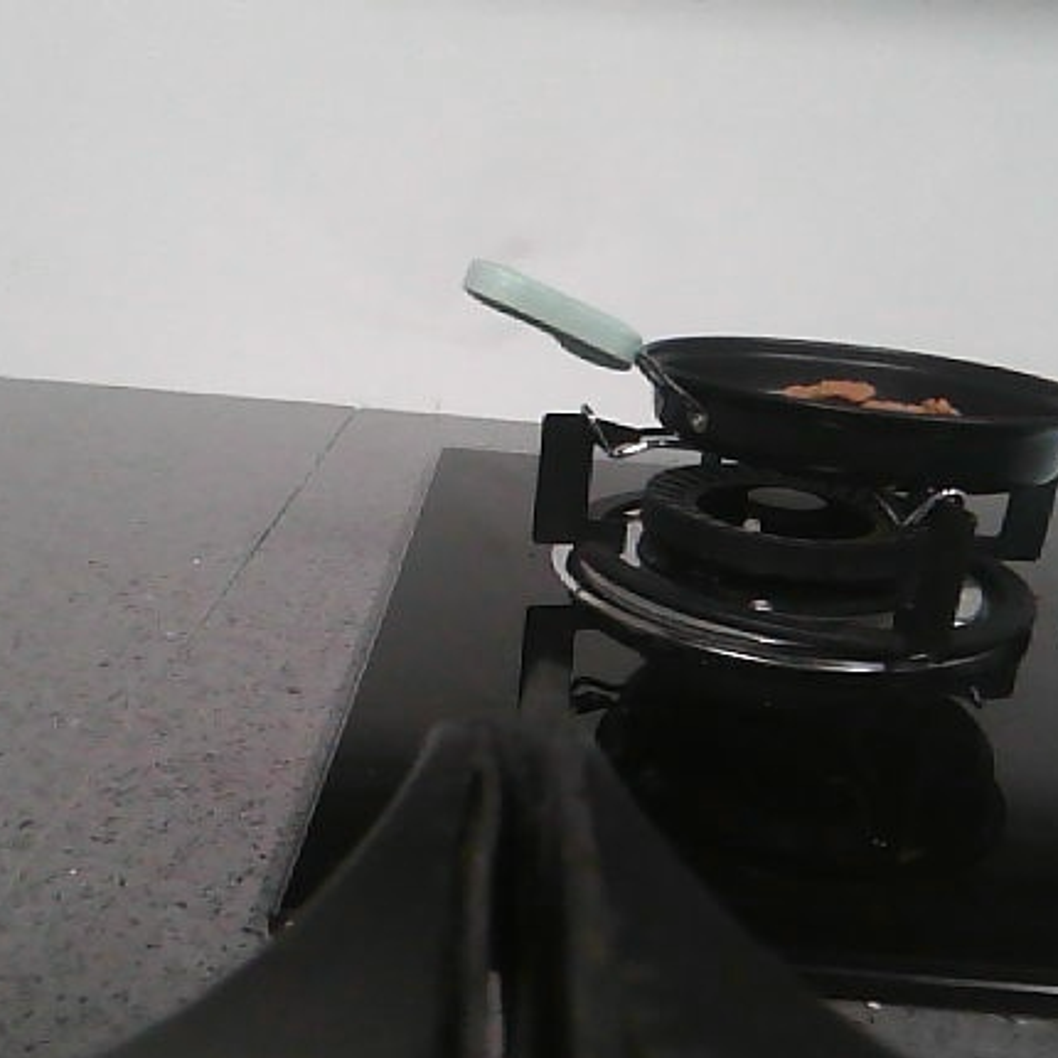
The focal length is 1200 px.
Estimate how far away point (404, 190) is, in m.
0.70
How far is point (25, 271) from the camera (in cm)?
71.8
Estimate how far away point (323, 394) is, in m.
0.74
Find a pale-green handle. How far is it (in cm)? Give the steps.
Location: (552, 316)
Edge pixels: (465, 273), (638, 357)
Span in pixels = √((638 - 465)² + (357 - 273)²) = 192 px
Actual span ≈ 6.4 cm
Distance from the camera = focal length × actual span / span in pixels = 1200 × 6.4 / 192 = 40.0 cm
